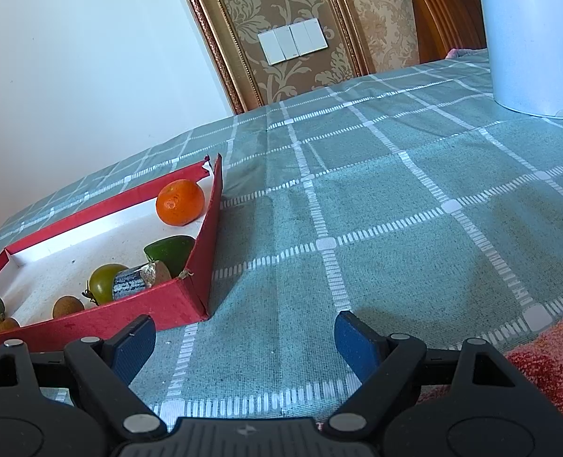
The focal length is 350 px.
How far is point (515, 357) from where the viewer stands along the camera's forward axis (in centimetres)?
9.7

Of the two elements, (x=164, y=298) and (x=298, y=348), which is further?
(x=164, y=298)

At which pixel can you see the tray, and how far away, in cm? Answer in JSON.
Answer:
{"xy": [202, 271], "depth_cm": 21.6}

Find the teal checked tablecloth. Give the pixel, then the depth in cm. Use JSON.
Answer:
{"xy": [390, 215], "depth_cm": 23.4}

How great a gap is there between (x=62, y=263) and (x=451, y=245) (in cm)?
36.9

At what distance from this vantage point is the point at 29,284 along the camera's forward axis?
1.031 feet

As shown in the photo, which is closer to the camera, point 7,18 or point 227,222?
point 227,222

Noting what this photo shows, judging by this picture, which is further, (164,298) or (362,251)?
(362,251)

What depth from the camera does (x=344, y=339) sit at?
13.6 cm

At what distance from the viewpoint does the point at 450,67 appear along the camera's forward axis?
54.7 centimetres

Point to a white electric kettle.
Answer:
(540, 23)

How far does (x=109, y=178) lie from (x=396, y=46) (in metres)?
0.923

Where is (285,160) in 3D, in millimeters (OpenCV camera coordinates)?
(5, -73, 373)

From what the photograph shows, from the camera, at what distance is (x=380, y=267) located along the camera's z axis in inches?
7.67

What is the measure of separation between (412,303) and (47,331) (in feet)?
0.751

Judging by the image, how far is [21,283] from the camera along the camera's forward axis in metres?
0.326

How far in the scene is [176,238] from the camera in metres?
0.244

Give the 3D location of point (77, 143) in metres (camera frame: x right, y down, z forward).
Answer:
(-0.556, -0.240, 0.828)

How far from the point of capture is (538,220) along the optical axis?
6.99 inches

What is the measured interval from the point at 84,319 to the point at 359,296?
0.164m
